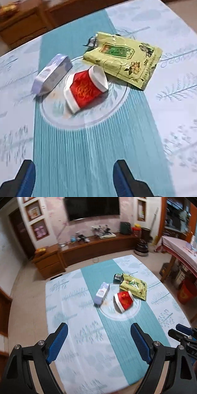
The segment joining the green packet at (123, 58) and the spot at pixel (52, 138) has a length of 20.5 cm.
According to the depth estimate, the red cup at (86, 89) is 35.2 cm from the camera.
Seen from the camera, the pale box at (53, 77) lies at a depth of 41.3 cm.
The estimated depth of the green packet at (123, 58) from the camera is 37.0 cm.
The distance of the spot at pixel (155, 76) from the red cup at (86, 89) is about 13.4 cm.
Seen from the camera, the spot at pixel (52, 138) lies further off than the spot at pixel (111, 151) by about 5.0 cm.
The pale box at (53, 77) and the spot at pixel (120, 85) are 14.9 cm apart.
